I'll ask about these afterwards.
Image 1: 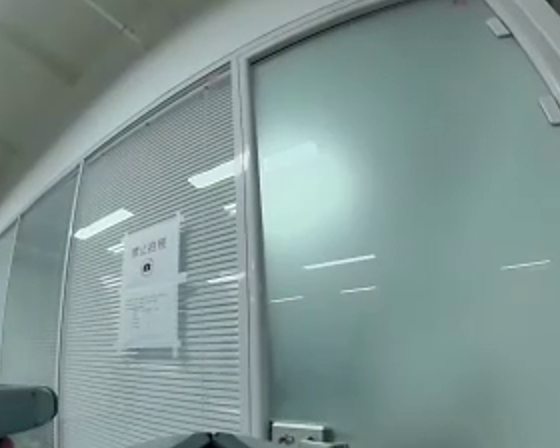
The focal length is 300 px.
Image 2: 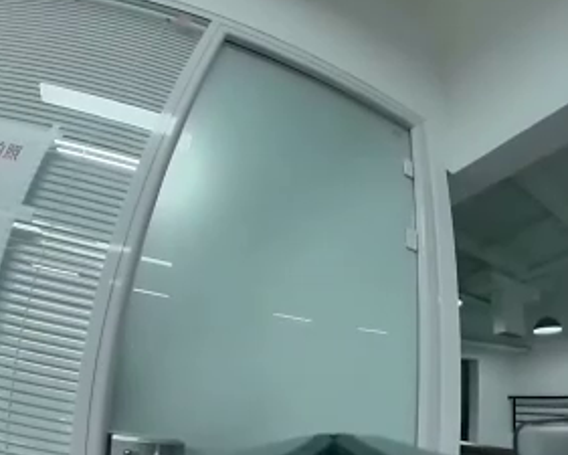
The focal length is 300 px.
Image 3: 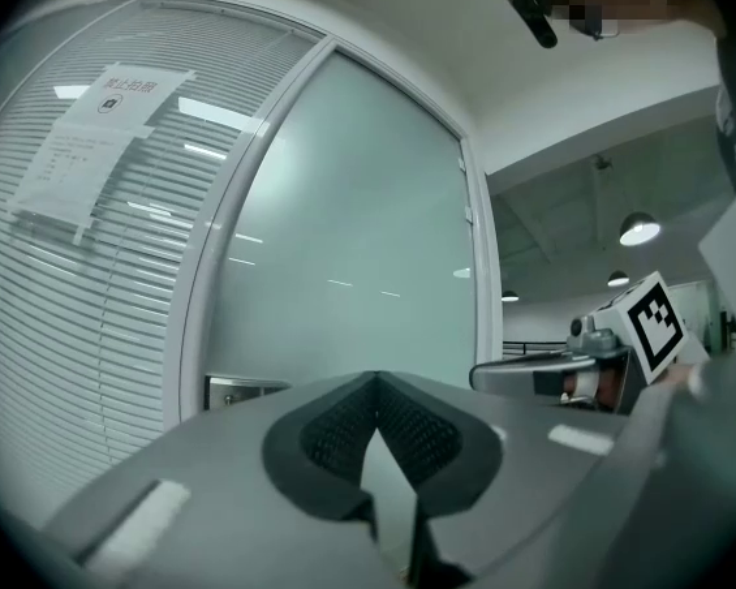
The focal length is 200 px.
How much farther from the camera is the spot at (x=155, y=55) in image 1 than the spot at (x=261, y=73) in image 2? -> 46.3 cm
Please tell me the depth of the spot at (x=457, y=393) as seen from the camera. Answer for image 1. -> roughly 52.3 cm
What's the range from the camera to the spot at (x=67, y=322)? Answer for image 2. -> roughly 54.6 cm
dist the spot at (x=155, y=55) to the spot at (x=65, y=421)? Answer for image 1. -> roughly 192.9 cm
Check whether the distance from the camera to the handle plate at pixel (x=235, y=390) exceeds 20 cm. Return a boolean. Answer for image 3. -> true
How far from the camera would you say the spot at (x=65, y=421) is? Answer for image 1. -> roughly 93.1 cm
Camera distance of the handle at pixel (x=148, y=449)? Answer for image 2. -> roughly 51.7 cm
